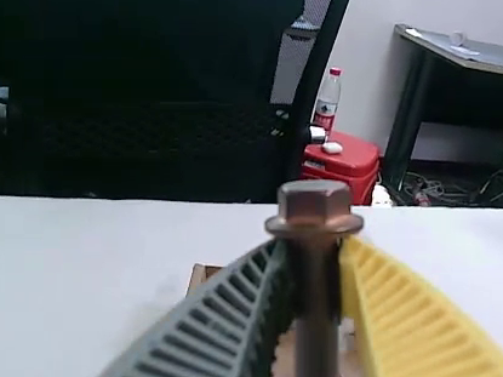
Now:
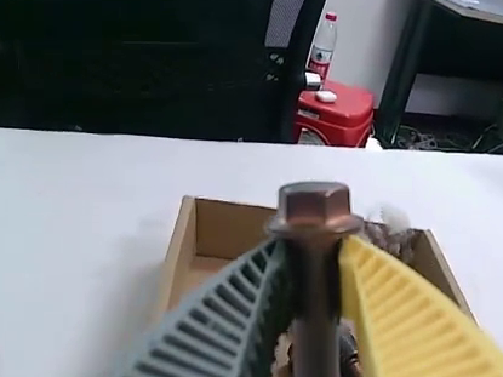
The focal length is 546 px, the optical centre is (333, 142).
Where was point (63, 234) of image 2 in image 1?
[76, 303]
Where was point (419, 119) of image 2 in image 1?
[426, 166]
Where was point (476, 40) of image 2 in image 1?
[479, 90]
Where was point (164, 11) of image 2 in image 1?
[173, 75]
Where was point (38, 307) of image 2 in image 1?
out of view
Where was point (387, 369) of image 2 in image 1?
on the gripper
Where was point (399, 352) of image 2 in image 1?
on the gripper
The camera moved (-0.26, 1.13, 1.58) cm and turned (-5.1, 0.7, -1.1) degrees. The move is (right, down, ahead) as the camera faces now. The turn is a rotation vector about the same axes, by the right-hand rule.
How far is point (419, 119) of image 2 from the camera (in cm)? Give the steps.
Match in image 1: (426, 166)
Lens distortion: small
With the camera's turn undone = (426, 166) rotated by (5.1, -0.7, 1.1) degrees = (419, 119)
Parallax in x = 419 − 419 = 0 px, too small to triangulate
Depth by eye ≈ 264.8 cm
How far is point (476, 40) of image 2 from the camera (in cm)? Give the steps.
Match in image 1: (479, 90)
Lens distortion: small
With the camera's turn undone = (479, 90) rotated by (5.1, -0.7, 1.1) degrees = (475, 43)
Parallax in y = 43 − 40 = 3 px, too small to triangulate
Depth by eye ≈ 252.3 cm
